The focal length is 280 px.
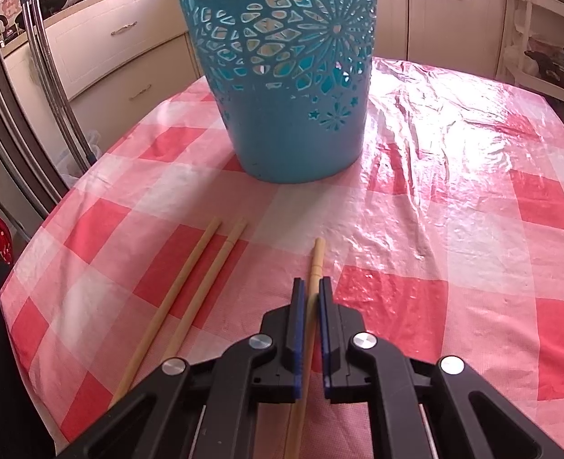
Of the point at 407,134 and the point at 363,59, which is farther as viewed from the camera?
the point at 407,134

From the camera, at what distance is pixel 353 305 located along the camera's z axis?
123mm

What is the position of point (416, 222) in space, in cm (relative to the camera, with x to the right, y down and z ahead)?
(7.6, -0.4, 14.5)

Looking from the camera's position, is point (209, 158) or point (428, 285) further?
point (209, 158)

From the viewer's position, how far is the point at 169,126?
276mm

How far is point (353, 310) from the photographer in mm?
98

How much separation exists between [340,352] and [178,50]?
5.173 ft

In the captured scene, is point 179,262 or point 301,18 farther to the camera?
point 179,262

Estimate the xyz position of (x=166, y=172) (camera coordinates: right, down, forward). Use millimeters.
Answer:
(-99, -47, 221)

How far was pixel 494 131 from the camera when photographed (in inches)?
7.45

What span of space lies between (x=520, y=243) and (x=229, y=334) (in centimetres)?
16.9

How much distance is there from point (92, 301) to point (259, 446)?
13.3cm

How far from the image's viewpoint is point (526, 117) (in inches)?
7.79

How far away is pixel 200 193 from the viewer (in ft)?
0.636

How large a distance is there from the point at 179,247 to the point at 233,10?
13.4 cm

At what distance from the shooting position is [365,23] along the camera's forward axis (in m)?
0.112

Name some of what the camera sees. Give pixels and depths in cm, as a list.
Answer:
- bench [471,233]: 13.2 cm

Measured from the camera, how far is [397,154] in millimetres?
186
